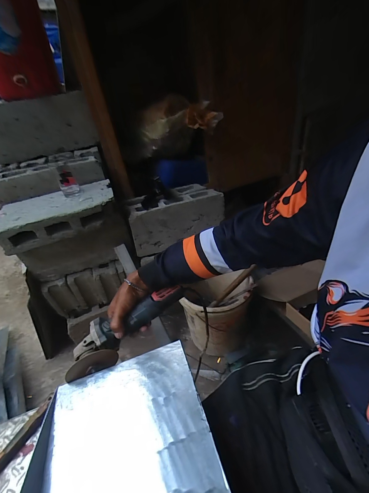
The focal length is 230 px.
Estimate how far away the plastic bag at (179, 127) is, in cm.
99.1
